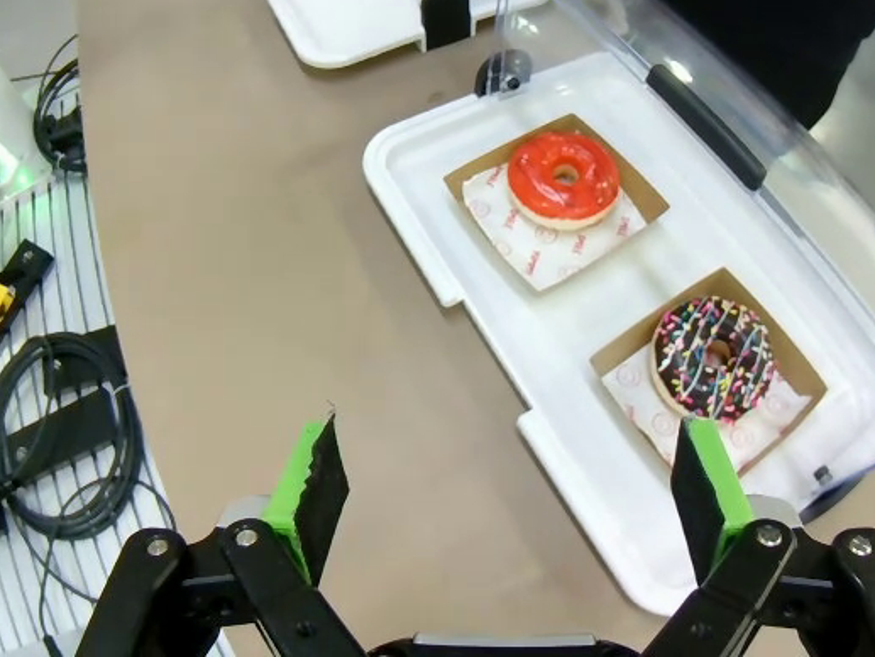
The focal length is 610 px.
Operator: Suppose the red donut at <564, 175> slid a tiny bit right within the picture. Would its on-screen distance from the chocolate donut at <715, 368> grow?
A: no
B: yes
Robot: A
Operator: Which half of the picture (left or right) would you mask so that the chocolate donut at <715, 368> stays visible?
A: right
B: left
Robot: B
Operator: In a list sorted by increasing x-coordinate, would an object exactly at the image centre come after or before the white tray at <608, 474>?
A: before
B: after
Robot: A
